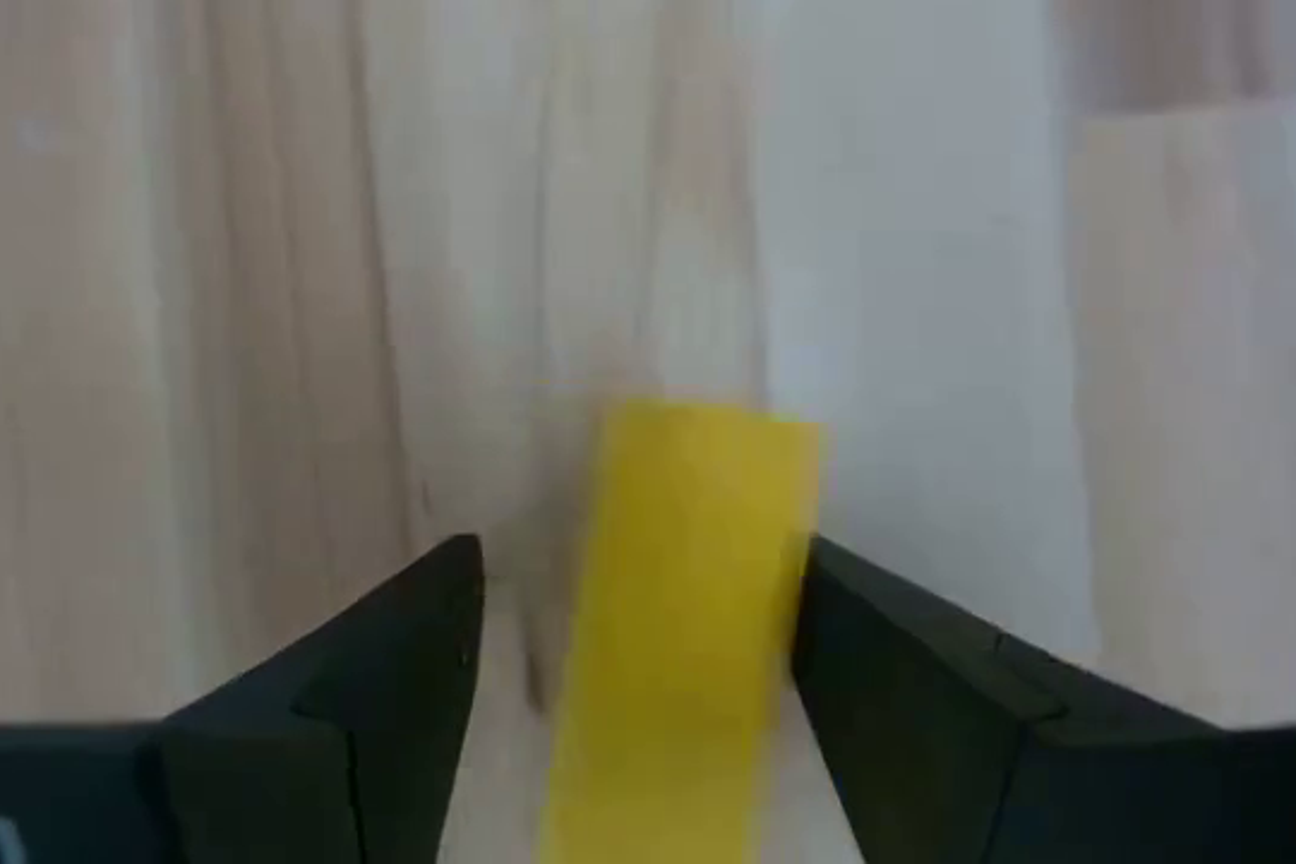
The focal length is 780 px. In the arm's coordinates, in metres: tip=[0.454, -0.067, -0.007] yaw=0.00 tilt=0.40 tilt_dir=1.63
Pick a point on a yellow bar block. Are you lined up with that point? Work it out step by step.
Yellow bar block: pixel (682, 610)
Where the gripper would land: (629, 571)
Error right in the picture ≈ 0.005 m
Error up in the picture ≈ -0.003 m
Picture right, in the arm's axes = (cos(yaw), sin(yaw)) = (cos(0.00), sin(0.00)) = (1.000, 0.000)
Picture up, in the arm's axes = (-sin(yaw), cos(yaw)) = (0.000, 1.000)
Move = error right × picture right + error up × picture up = 0.005 × (1.000, 0.000) + (-0.003) × (0.000, 1.000) = (0.005, -0.003) m
New position = tip + move = (0.454, -0.067) + (0.005, -0.003) = (0.459, -0.070) m
Length of the move = √(0.005² + (-0.003)²) = 0.006 m
Lined up (within 0.02 m)? 0.006 < 0.02, so yes
